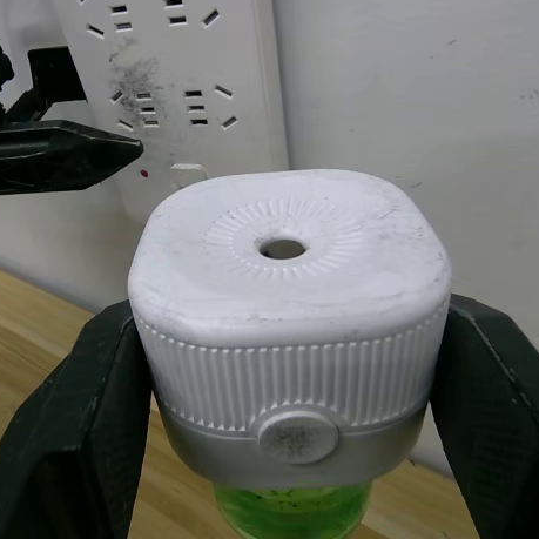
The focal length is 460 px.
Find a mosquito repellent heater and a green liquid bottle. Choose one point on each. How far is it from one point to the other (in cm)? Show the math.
Mosquito repellent heater: pixel (287, 291), depth ≈ 7.1 cm
Green liquid bottle: pixel (292, 511), depth ≈ 8.9 cm
Offset in the image plane ≈ 4.5 cm
Depth offset = 8.9 − 7.1 = 1.8 cm
Total distance = √(offset in the image plane² + depth offset²) = √(4.5² + 1.8²) = 4.8 cm
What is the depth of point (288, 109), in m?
0.209
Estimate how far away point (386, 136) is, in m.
0.191
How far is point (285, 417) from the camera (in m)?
0.070
